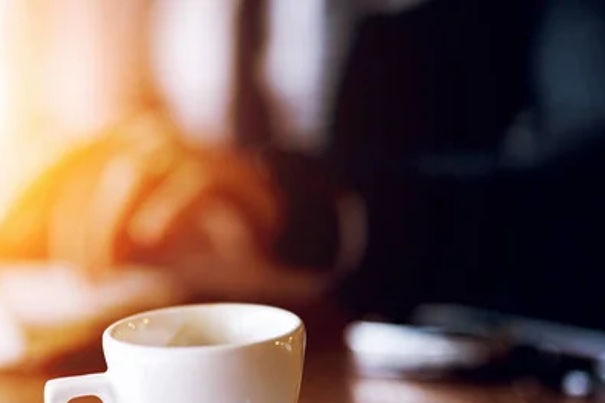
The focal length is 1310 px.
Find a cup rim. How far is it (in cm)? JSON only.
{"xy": [199, 348], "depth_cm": 40.8}
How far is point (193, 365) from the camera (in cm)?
40.6
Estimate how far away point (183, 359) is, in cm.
40.5
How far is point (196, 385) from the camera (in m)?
0.409
